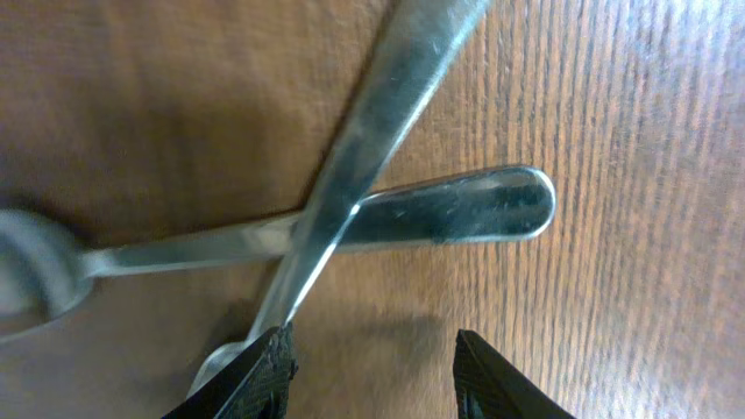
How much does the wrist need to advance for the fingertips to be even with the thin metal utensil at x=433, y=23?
0.017 meters more.

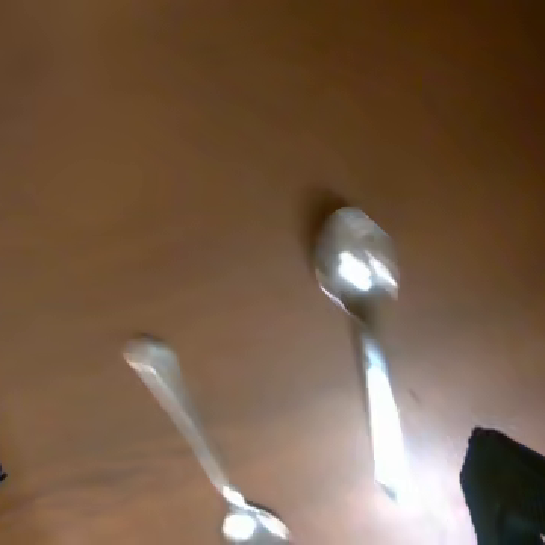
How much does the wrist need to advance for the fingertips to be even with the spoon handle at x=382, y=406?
0.183 meters more.

